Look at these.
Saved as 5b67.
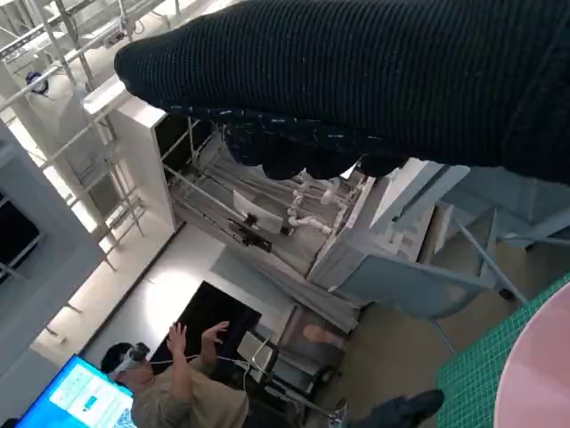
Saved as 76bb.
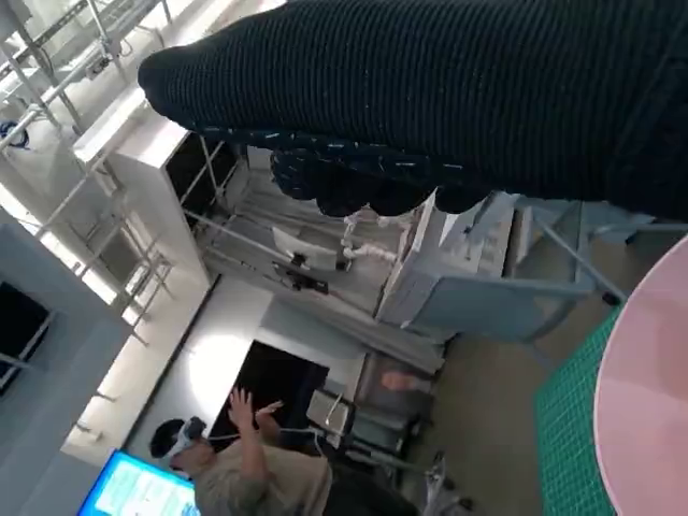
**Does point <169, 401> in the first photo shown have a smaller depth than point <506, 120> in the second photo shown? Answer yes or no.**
no

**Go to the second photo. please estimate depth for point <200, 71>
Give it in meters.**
0.09 m

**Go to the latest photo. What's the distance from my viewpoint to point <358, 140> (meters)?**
0.08 m

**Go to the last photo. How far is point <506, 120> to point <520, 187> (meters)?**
0.01 m

